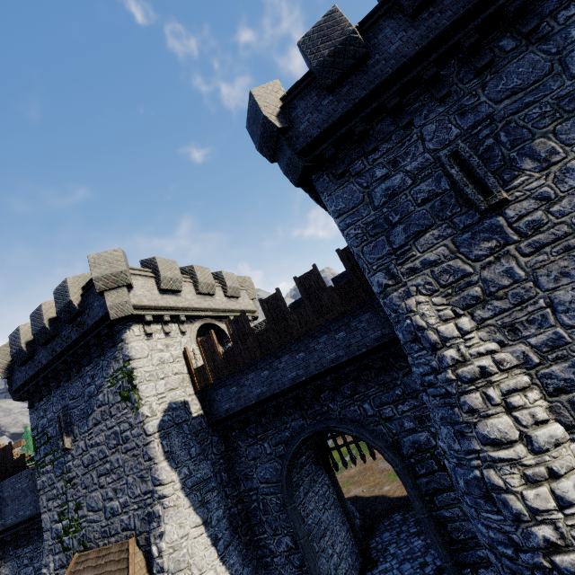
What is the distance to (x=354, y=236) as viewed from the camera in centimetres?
812

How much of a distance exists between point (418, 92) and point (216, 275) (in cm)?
1500

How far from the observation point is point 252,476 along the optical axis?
1264 centimetres

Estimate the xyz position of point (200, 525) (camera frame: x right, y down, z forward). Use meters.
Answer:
(-3.17, 8.69, 10.52)

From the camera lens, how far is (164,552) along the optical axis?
9.92 metres

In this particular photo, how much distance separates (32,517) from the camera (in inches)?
655

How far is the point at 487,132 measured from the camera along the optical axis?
6.79 m

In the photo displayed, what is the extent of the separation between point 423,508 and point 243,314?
9.34 m

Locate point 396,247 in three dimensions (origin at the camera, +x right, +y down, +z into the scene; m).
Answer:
(2.85, -1.05, 7.52)

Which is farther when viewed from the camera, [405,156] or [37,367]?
[37,367]

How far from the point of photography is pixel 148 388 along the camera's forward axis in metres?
12.0

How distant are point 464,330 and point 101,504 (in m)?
15.6

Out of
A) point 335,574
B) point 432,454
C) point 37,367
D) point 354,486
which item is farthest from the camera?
point 354,486

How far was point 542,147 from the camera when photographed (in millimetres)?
6270

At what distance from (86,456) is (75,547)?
154 inches

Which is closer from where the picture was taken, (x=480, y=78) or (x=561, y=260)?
(x=561, y=260)

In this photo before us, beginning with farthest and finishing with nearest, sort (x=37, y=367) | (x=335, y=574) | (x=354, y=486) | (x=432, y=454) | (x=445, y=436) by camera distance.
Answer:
(x=354, y=486)
(x=37, y=367)
(x=335, y=574)
(x=432, y=454)
(x=445, y=436)

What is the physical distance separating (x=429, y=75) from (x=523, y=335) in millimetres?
6596

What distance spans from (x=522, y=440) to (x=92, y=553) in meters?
16.4

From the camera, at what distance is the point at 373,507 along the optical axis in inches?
702

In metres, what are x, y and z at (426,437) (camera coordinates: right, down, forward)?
(4.65, 5.01, 9.63)

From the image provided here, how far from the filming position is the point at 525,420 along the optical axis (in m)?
5.72

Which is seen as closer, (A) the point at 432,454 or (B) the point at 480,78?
(B) the point at 480,78
